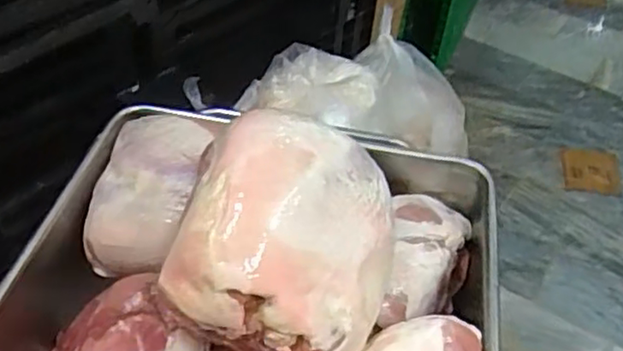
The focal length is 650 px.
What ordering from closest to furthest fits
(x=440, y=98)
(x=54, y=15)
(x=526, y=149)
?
1. (x=54, y=15)
2. (x=440, y=98)
3. (x=526, y=149)

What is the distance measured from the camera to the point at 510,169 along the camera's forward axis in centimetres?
190.1

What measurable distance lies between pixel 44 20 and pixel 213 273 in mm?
493

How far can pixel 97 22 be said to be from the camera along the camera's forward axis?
1028mm

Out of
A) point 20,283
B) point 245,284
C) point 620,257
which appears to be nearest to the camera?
point 245,284

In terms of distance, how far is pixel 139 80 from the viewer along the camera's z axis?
1255mm

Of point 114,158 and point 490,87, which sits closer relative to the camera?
point 114,158

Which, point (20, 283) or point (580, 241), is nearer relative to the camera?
point (20, 283)

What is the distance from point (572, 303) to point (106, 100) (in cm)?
119.0

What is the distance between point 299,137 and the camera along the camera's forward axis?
0.81 meters

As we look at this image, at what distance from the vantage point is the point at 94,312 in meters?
0.87

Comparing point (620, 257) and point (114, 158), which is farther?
point (620, 257)

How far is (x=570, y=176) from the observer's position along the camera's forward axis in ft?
6.20

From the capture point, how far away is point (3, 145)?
126.1cm

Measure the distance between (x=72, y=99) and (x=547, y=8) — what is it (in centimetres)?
172.3

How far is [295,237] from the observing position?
754 millimetres

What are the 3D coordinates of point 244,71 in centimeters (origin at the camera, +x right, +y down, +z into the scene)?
(-15.1, -23.2, 144.1)

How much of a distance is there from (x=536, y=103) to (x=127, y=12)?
4.614 ft

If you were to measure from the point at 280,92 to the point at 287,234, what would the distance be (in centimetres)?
62.1

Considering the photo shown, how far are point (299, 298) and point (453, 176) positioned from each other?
429mm

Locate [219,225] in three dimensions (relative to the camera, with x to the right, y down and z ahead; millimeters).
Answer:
(-106, 57, 737)

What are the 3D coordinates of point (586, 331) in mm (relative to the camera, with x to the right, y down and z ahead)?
(641, 366, 1581)

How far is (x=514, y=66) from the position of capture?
2.14 meters
